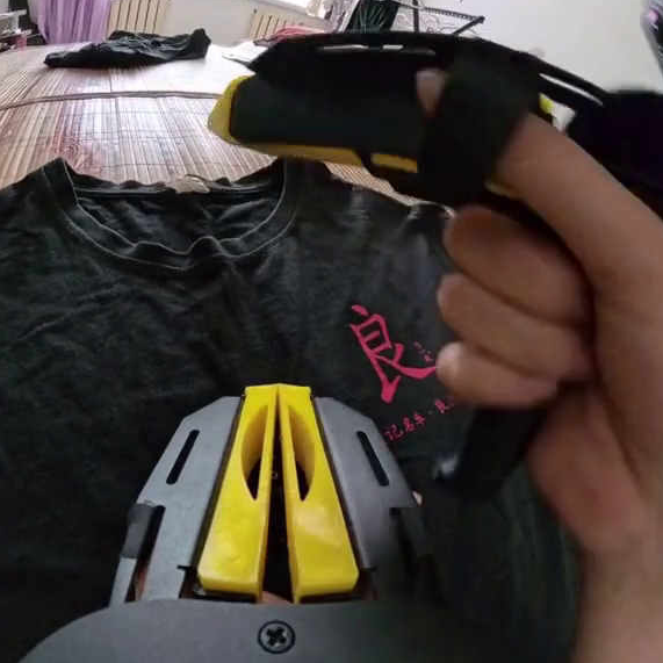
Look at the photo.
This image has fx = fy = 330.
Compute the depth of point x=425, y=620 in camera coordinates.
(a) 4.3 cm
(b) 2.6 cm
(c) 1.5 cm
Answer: (a)
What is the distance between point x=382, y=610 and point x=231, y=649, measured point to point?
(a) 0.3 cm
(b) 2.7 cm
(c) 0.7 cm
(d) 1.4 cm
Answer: (b)
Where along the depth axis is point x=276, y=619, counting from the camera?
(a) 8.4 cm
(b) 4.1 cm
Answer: (b)
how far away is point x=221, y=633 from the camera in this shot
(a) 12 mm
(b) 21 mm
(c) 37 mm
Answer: (c)
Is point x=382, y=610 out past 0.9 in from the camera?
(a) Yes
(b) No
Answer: (a)
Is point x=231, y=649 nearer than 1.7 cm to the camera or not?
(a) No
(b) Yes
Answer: (a)
